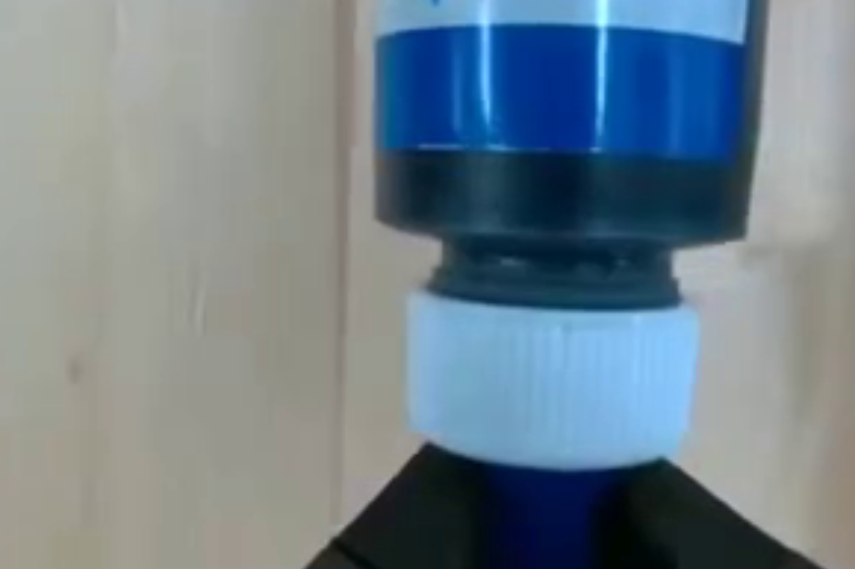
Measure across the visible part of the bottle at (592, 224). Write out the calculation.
Physical size ≈ 3.2 cm
Opposite edges: (390, 224), (744, 224)
Size in pixels = 744 - 390 = 354 px
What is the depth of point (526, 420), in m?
0.08
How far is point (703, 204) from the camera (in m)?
0.08
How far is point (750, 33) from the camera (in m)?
0.08
